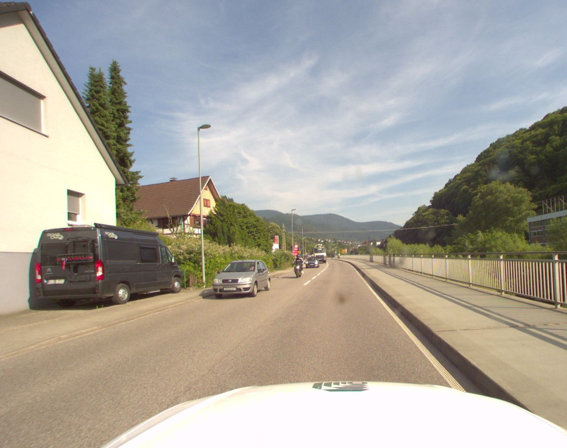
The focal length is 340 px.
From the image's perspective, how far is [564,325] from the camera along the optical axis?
4.81m

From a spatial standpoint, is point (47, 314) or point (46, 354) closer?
point (46, 354)

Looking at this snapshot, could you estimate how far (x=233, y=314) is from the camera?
9.21m

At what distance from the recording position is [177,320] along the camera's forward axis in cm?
880

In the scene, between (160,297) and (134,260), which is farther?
(160,297)

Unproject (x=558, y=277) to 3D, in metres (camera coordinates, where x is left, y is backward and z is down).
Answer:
(-5.79, -6.17, 1.09)

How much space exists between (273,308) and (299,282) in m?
9.72

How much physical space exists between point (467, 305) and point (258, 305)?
20.3 ft

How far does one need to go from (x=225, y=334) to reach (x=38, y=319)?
19.3ft

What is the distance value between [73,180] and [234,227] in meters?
20.5

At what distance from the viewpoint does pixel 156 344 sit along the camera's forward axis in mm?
6338

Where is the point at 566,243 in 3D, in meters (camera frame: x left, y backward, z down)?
(-34.83, -36.19, 2.27)

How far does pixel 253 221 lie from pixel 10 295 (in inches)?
1331

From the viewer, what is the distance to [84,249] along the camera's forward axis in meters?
11.0

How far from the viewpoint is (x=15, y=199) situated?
1147 cm

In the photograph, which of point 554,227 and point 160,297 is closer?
point 160,297

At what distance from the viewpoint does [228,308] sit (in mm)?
10331

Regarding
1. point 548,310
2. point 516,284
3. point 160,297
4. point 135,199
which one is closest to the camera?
point 548,310

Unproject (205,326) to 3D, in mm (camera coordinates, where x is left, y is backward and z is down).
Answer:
(1659, -7684, 2271)

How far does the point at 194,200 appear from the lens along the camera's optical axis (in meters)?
40.3

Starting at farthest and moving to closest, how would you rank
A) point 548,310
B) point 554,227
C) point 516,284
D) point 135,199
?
point 554,227, point 135,199, point 516,284, point 548,310

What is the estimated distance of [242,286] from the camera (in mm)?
13512

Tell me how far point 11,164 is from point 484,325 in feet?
43.8
